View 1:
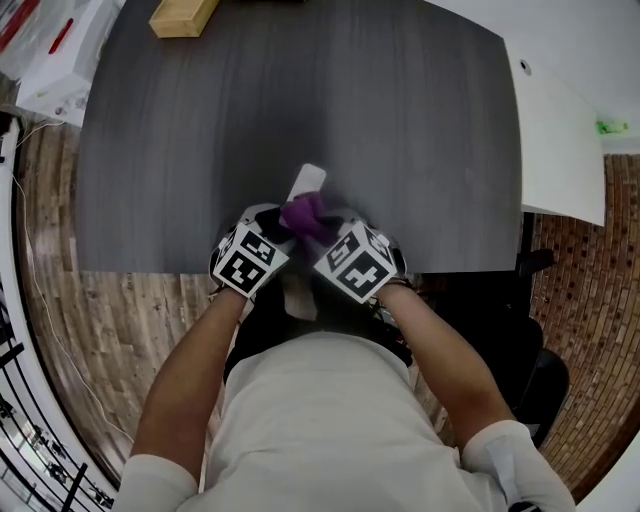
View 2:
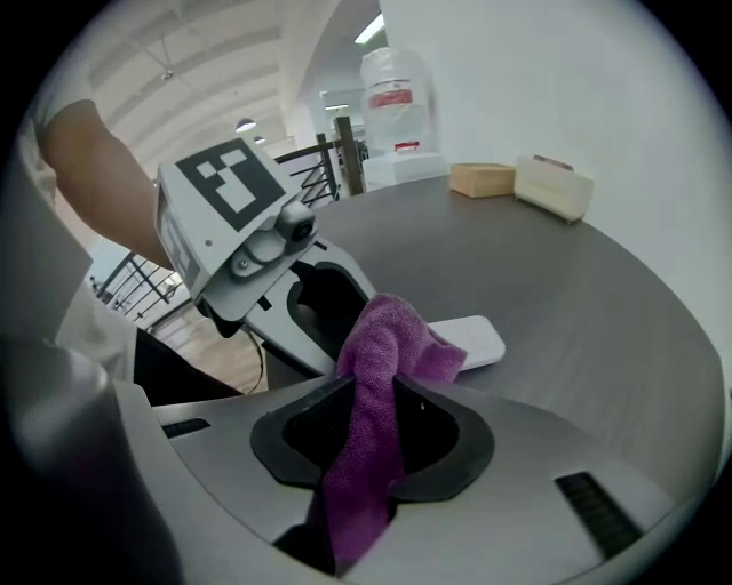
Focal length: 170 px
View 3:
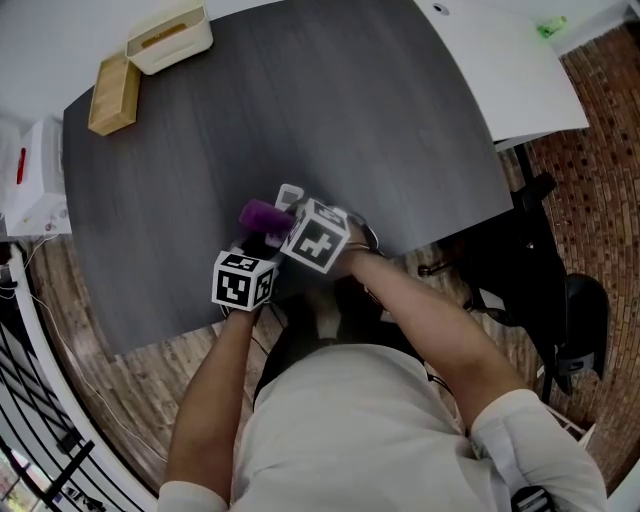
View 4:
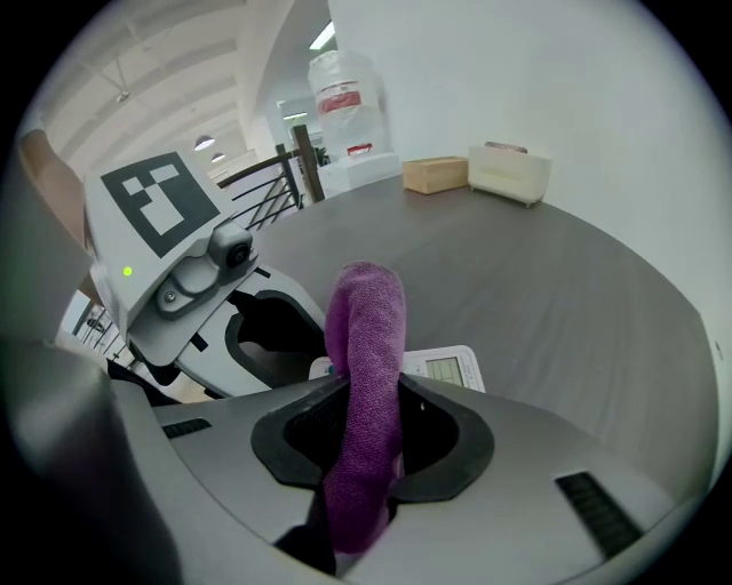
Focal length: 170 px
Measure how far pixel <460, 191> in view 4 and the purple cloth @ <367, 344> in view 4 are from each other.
approx. 534 millimetres

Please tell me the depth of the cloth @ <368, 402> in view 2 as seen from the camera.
approx. 94 millimetres

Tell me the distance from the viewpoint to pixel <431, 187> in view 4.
approx. 425 millimetres

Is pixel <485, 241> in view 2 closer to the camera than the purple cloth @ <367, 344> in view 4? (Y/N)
N

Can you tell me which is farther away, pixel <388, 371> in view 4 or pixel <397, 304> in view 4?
pixel <397, 304> in view 4

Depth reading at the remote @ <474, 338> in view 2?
approx. 136 millimetres

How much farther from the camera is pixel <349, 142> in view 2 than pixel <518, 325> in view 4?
1438 millimetres

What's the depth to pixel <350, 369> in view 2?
approx. 108 millimetres

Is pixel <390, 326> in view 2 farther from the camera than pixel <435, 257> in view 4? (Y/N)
N

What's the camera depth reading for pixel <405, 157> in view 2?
approx. 599 millimetres

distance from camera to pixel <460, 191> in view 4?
approx. 435 millimetres

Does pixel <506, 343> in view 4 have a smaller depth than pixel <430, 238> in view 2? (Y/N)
Y

